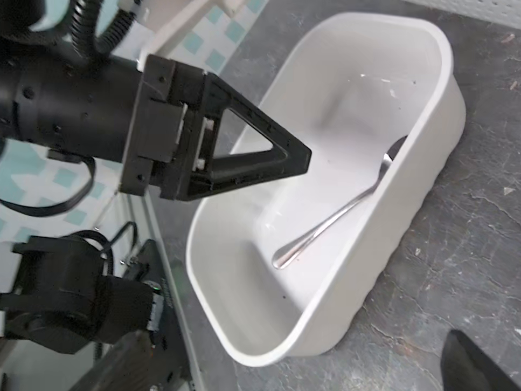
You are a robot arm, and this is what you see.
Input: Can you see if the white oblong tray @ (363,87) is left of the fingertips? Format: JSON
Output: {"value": false}
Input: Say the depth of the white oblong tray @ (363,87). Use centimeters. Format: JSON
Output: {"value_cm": 34.4}
